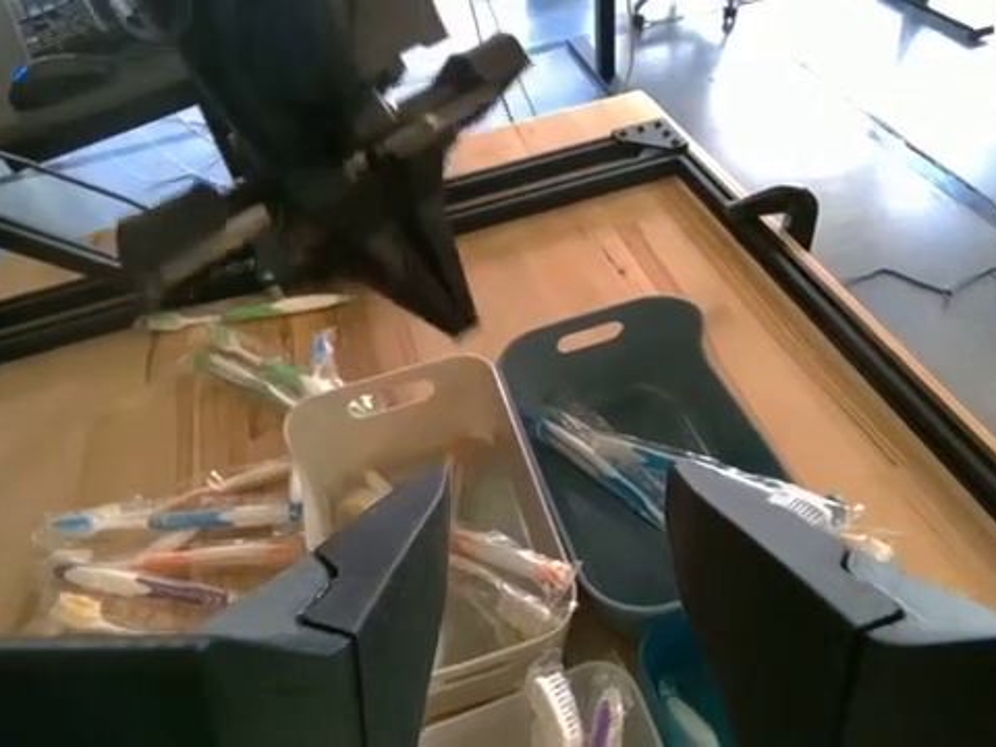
> Lateral offset direction of the white bin at (372,440) relative to the TCP: left or right?
left
> How far is the white bin at (372,440) in front of your fingers, counting only the direction they point? Measure in inches. Digits only.
12.4
